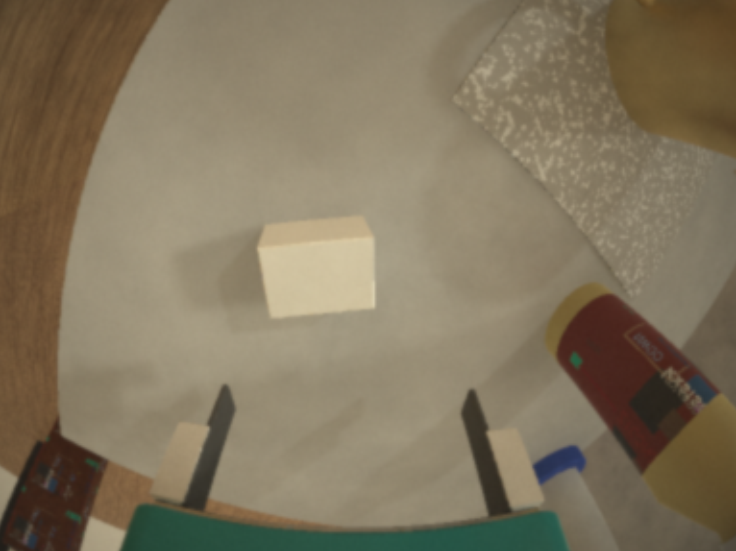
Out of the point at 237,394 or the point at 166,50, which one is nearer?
the point at 166,50

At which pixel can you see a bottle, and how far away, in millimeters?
(662,415), 102 millimeters

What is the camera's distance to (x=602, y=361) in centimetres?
14.5

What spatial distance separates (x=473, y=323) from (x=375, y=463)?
141 mm

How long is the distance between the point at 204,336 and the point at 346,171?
108 millimetres

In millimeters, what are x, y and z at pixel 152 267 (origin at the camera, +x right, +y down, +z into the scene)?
(-101, -5, 135)

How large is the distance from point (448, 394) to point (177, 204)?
191 millimetres

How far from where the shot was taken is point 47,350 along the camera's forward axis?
43.66 inches

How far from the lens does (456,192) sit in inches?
5.68

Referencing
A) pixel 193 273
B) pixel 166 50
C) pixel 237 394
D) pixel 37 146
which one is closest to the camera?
pixel 166 50

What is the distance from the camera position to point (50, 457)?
697 mm

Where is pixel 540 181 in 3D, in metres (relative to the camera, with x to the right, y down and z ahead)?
(0.085, -0.046, 0.145)

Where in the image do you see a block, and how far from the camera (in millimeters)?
(318, 265), 119 millimeters

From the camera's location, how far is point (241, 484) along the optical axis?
22.6 cm

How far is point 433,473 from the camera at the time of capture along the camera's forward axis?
25.6 cm

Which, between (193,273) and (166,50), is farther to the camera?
(193,273)

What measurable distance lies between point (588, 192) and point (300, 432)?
0.747ft

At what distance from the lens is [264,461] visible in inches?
8.37

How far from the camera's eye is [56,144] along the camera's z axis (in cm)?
35.1
